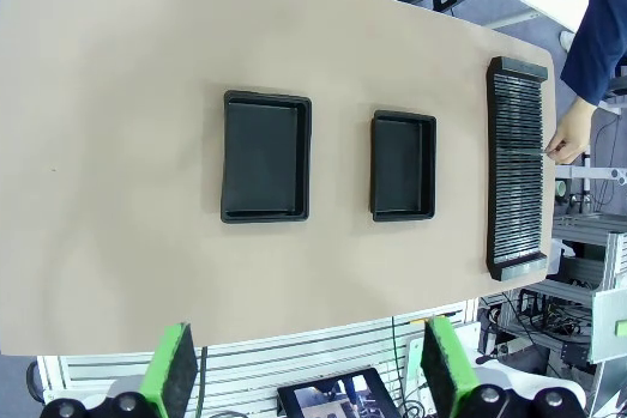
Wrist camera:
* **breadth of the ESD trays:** 12.9 centimetres
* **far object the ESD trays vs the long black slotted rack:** The long black slotted rack
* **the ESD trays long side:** 19.0 centimetres
